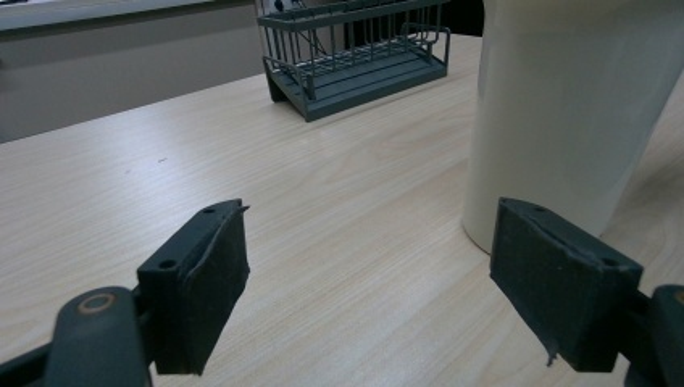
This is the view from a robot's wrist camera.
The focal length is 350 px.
**What's the z-distance of point 447,162 from the camera? Reply in plain English.**
Along the camera's viewing axis, point 447,162 is 30.3 cm out.

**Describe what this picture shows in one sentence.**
Two dark gripper fingers reach over a light wooden table, with a pale, smooth-sided container on the right and a dark wire rack further back.

**Which of these two is further from the camera: point 533,65, point 128,292? Reply in plain English.**
Ranking point 533,65 and point 128,292 by depth, the farther comes out as point 533,65.

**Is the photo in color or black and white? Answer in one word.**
Color

**Looking at this photo, what's the depth of the tumbler located at 565,113? Reply in plain English.**
From the viewpoint of this photo, the tumbler located at 565,113 is 15.3 cm away.

**How far away does point 362,181 sit from the point where this was shot? Reply in plain English.**
In camera coordinates, point 362,181 has a depth of 28.9 cm.

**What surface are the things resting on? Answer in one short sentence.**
They are on a light wood-grain tabletop.

